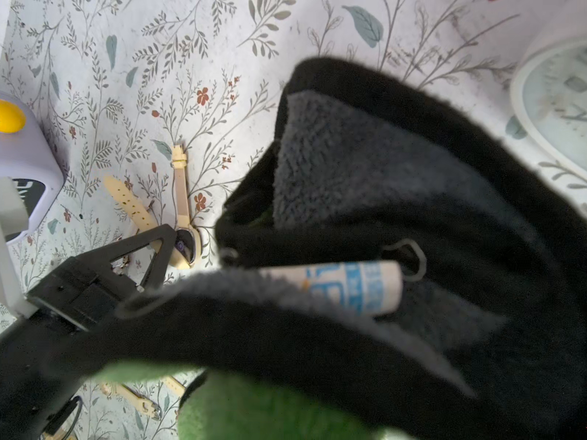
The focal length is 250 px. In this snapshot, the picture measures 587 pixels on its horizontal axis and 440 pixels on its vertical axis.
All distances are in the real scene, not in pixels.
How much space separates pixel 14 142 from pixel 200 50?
23.9cm

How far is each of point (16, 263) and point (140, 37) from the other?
0.447 m

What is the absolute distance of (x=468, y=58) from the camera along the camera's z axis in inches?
5.48

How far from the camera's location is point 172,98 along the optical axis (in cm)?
24.2

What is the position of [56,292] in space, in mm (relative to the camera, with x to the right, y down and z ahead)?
(-153, 43, 167)

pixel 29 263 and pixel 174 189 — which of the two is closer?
pixel 174 189

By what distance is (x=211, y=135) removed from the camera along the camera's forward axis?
0.228 metres

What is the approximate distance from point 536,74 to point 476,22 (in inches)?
1.84

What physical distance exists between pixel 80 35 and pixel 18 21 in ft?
0.447

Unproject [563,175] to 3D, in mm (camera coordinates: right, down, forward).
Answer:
(149, -23, 129)

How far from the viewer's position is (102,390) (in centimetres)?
37.5

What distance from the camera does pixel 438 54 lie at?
0.145 metres

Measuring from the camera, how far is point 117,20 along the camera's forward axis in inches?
10.13

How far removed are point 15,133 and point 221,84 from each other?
255 mm

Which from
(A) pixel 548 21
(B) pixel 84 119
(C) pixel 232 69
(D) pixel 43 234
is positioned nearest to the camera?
(A) pixel 548 21

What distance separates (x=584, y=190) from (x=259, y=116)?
212mm

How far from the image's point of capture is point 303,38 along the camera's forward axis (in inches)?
7.07

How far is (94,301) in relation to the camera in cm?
17.8

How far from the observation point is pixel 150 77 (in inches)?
9.82

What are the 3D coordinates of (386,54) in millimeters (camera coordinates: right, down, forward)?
(61, -102, 158)

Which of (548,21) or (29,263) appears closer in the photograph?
(548,21)

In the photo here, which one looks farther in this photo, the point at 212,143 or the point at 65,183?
the point at 65,183

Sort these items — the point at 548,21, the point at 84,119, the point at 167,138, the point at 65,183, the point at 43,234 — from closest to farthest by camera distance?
the point at 548,21, the point at 167,138, the point at 84,119, the point at 65,183, the point at 43,234
